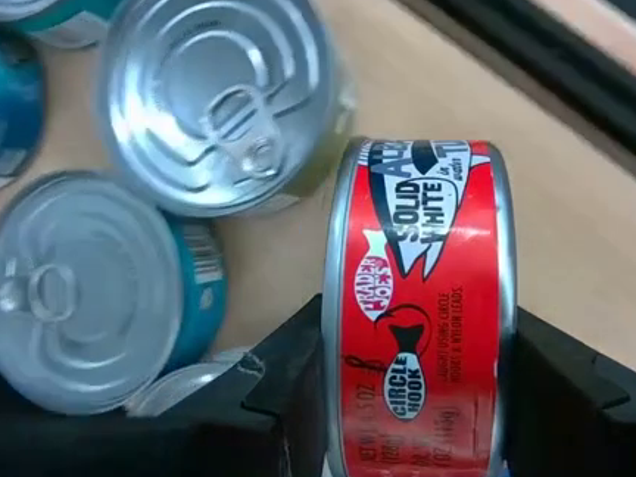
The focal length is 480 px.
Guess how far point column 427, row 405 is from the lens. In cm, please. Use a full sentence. The camera's distance to point column 427, row 405 comes out to 8 centimeters.
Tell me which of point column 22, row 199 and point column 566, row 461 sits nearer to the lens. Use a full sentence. Weighing point column 22, row 199 against point column 566, row 461 for camera distance, the nearer is point column 566, row 461.
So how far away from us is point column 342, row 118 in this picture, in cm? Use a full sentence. The camera is separated from point column 342, row 118 by 16 centimeters.
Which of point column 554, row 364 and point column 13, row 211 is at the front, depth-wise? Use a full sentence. Measured from the camera, the closer of point column 554, row 364 and point column 13, row 211 is point column 554, row 364.
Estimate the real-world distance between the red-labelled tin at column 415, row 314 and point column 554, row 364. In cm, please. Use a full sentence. Going straight from the red-labelled tin at column 415, row 314 to point column 554, row 364 covers 2 centimeters.
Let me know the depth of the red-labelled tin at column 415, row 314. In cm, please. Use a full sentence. The red-labelled tin at column 415, row 314 is at a depth of 8 centimeters.
